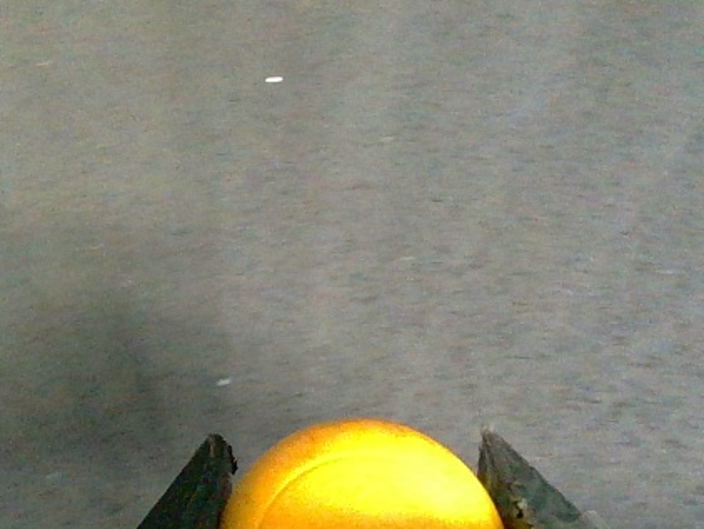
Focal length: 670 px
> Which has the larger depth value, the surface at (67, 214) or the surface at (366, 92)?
surface at (366, 92)
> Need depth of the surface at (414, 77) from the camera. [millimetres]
447
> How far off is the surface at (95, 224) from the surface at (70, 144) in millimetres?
68
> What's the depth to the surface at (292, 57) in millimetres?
451
